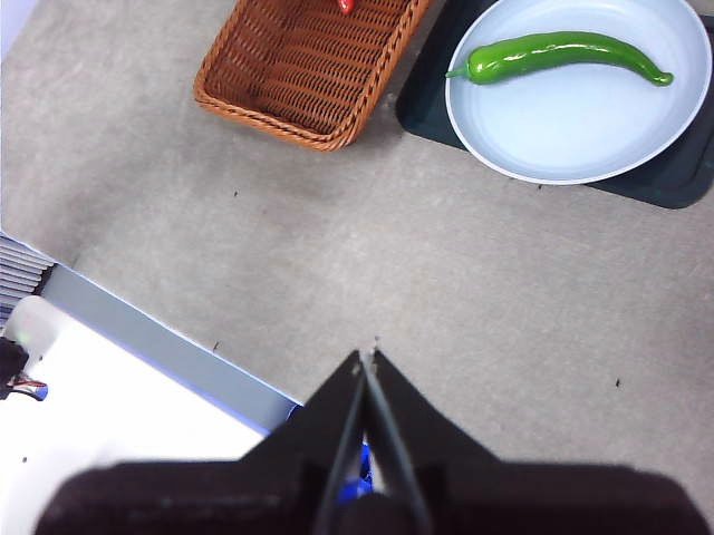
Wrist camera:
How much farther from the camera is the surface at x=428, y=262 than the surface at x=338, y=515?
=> roughly 36.4 cm
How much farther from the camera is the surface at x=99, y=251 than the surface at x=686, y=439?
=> roughly 22.4 cm
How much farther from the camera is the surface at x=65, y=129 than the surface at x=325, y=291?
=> roughly 17.8 cm
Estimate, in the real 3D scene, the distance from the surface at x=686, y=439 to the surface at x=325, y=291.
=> roughly 29.6 cm
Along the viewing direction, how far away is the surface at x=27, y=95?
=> roughly 68.4 cm
